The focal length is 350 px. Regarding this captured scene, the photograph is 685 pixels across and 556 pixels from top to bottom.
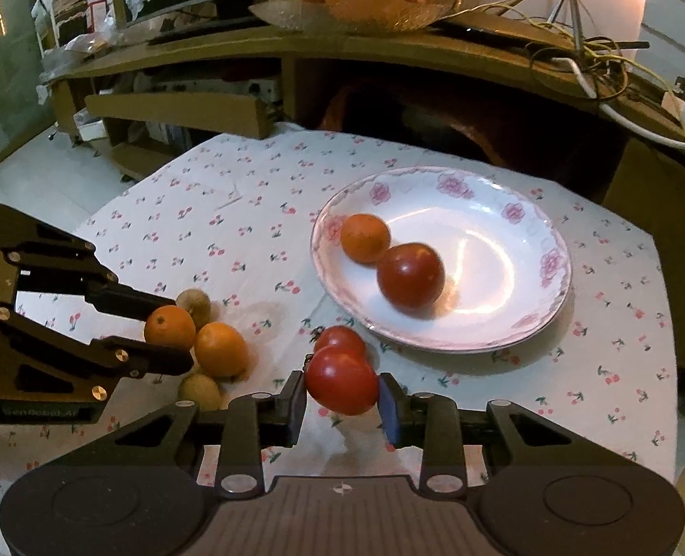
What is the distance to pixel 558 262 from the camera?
20.8 cm

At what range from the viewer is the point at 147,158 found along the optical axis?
0.717m

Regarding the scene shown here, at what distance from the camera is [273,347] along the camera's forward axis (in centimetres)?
21.5

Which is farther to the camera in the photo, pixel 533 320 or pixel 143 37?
pixel 143 37

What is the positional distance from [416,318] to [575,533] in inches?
7.18

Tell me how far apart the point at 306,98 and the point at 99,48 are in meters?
0.992

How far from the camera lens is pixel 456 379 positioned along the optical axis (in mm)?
191

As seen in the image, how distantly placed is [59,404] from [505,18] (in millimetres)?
648

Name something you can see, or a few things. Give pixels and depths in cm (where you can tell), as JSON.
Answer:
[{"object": "plate", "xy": [507, 327]}, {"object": "orange", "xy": [169, 327], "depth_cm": 16.9}, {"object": "tomato", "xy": [342, 379], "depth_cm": 13.1}]

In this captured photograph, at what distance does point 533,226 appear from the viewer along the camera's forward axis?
0.241 metres

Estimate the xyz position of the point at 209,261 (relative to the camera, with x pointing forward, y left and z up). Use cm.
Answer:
(27.2, 10.8, 1.4)

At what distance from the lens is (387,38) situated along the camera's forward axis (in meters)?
0.301

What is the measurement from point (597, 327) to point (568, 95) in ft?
0.704

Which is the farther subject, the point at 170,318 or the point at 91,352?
the point at 170,318

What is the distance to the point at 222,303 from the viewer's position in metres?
0.241

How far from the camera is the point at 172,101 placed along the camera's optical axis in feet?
1.554

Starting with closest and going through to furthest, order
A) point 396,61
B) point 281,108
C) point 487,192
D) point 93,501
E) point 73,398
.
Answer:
point 93,501, point 73,398, point 487,192, point 396,61, point 281,108

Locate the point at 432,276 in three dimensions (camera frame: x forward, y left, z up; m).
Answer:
(0.197, -0.051, 0.001)
